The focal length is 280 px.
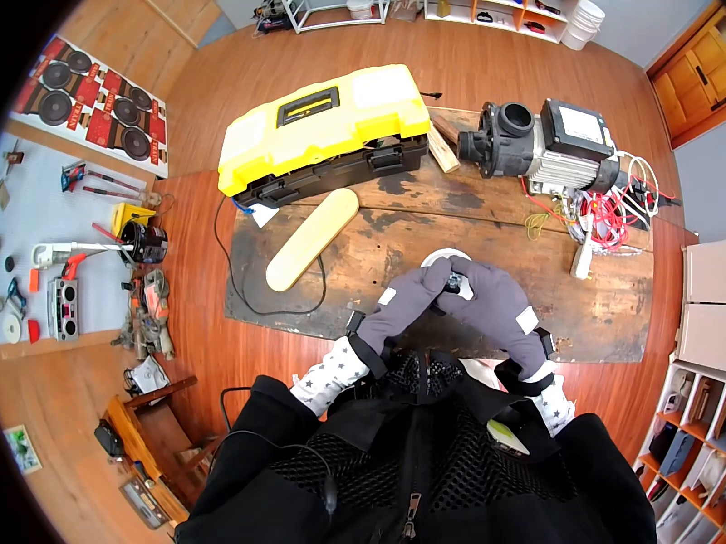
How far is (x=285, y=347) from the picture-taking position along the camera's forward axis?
58.18 inches

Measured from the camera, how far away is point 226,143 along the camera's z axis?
0.473m

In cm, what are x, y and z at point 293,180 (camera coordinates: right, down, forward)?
(-13.6, -17.5, 50.7)

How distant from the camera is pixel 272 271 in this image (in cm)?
64.7

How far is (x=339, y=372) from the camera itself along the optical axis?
14.59 inches

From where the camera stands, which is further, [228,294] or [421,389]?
[228,294]

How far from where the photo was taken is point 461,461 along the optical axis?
0.609ft

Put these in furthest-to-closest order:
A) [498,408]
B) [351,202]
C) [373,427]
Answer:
[351,202] → [373,427] → [498,408]

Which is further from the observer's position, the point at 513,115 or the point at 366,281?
the point at 366,281

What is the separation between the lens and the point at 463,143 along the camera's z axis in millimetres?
463

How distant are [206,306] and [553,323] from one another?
1.832m

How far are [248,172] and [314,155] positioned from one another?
127 mm

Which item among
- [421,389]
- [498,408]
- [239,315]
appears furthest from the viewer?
[239,315]

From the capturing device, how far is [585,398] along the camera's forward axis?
3.831 ft

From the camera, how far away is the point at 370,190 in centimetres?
62.0

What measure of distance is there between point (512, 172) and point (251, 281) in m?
0.633

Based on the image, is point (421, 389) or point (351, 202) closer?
point (421, 389)

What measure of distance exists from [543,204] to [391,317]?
449 mm

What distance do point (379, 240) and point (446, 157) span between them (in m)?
0.240

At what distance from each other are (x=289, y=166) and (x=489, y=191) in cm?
42.8

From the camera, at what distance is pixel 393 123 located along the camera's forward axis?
1.334ft

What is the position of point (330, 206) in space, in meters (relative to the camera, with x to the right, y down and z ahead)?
(-0.076, -0.147, 0.616)

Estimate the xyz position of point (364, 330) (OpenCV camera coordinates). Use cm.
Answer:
(0.2, 8.4, 39.7)
